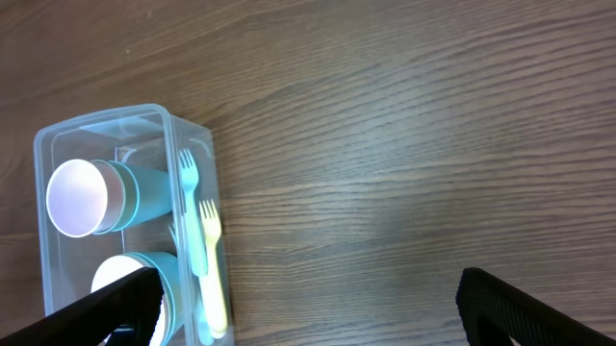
Operator: Determine if the end effector, advanced 400 millimeters along its pointing direction, would still be short of the cup at <84, 198>.
Robot: no
Operator: Should the jaws be shifted right to match up with the cup at <84, 198>?
Robot: no
